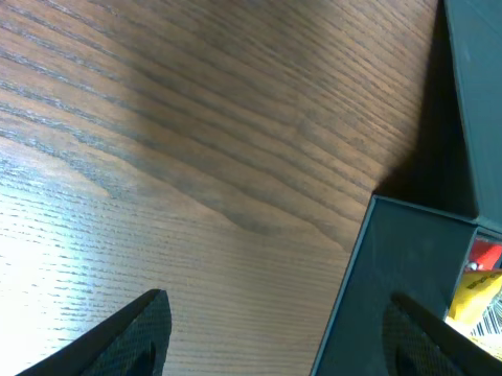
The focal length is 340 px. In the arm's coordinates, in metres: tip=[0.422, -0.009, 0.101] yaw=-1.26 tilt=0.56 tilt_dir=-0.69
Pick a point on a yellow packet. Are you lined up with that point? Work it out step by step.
Yellow packet: at (499, 316)
Spot straight below the gripper: (179, 217)
Gap right in the picture ≈ 0.175 m
Gap up in the picture ≈ -0.064 m
Picture right, in the arm's axes = (cos(yaw), sin(yaw)) = (cos(-1.26), sin(-1.26)) = (0.306, -0.952)
Picture up, in the arm's axes = (-sin(yaw), cos(yaw)) = (0.952, 0.306)
Move = gap right × picture right + gap up × picture up = 0.175 × (0.306, -0.952) + (-0.064) × (0.952, 0.306) = (-0.007, -0.186) m
Goal = tip + move = (0.422, -0.009) + (-0.007, -0.186) = (0.415, -0.195) m
Length of the move = √((-0.007)² + (-0.186)²) = 0.186 m
Lined up (within 0.02 m)? 0.186 ≥ 0.02, so no
